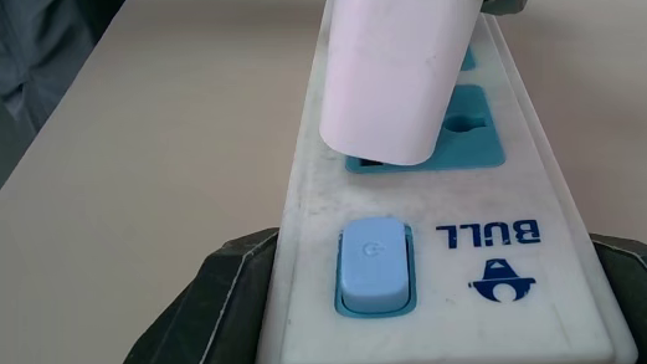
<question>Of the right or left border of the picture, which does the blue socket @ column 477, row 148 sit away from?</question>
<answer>left</answer>
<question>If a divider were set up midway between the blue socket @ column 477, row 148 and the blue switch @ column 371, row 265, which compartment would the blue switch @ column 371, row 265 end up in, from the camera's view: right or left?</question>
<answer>left</answer>
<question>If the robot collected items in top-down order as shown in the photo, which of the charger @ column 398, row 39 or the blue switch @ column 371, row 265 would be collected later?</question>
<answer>the blue switch</answer>
